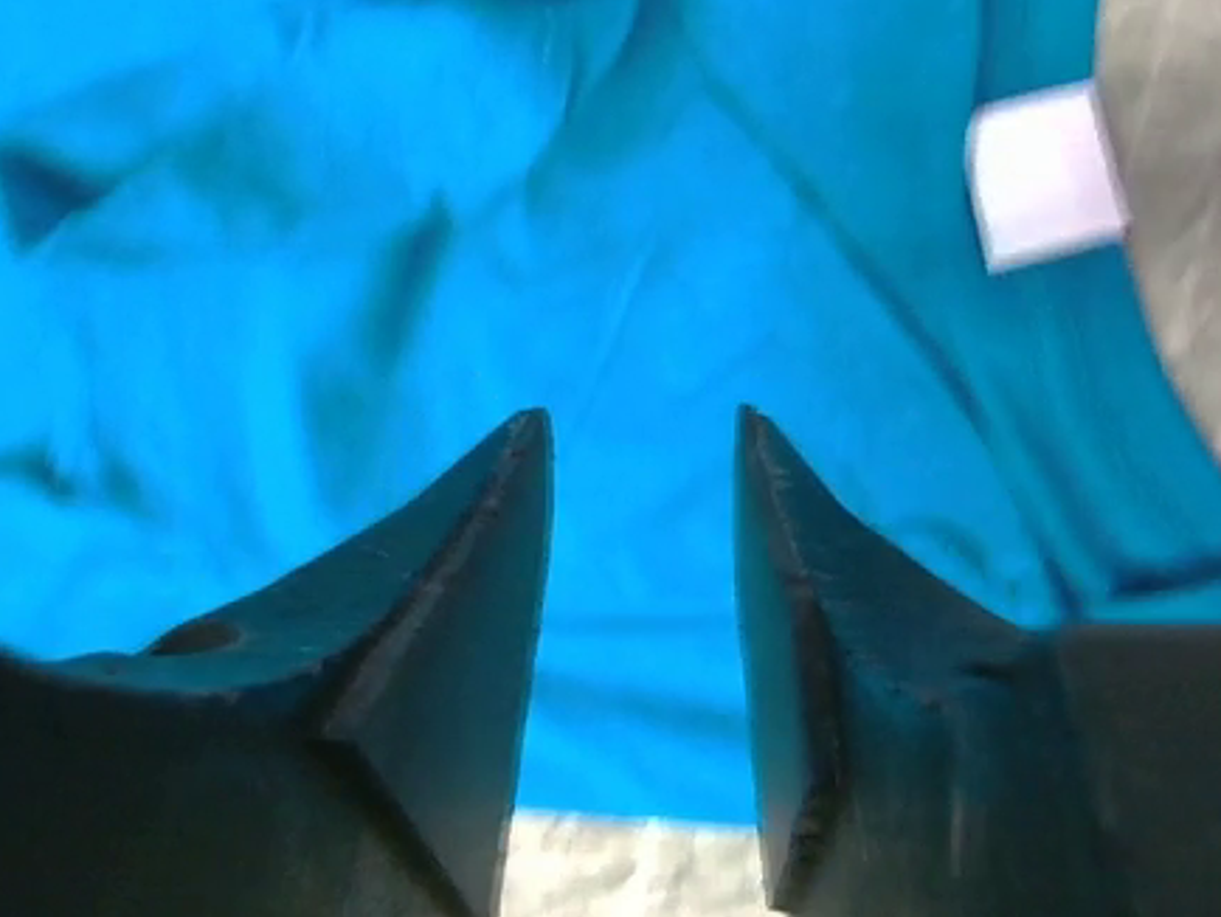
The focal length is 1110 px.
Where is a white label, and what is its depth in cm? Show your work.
Location: (1045, 189)
Opposite edges: (1021, 95), (1061, 254)
Apparent size = sqrt((1061 - 1021)^2 + (254 - 95)^2) = 164 px
True size ≈ 2.7 cm
Distance = focal length * true size / apparent size = 1110 * 2.7 / 164 = 18.3 cm
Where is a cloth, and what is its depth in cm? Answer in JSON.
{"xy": [313, 54], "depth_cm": 21.0}
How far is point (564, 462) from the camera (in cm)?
22.4
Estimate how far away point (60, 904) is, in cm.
4.1
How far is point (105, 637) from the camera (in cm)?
25.7
